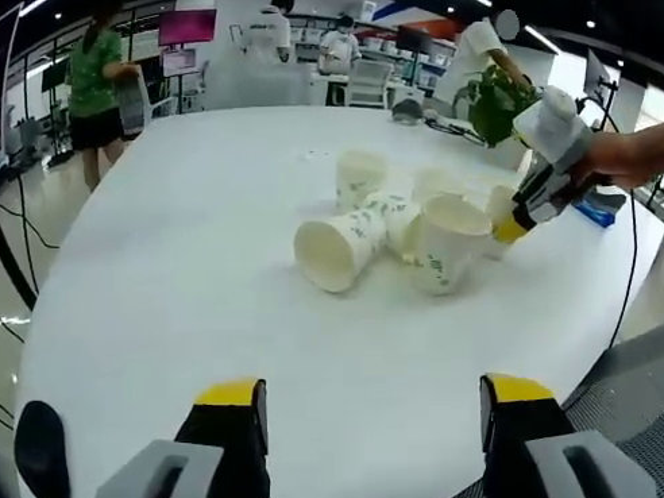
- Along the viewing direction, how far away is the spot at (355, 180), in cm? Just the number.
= 35.8
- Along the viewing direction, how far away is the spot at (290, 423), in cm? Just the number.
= 18.1
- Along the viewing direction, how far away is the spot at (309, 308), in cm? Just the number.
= 27.0
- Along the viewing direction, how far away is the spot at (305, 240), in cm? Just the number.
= 28.2
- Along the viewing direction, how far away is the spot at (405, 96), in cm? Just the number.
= 265.7
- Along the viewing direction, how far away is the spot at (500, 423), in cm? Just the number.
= 6.4
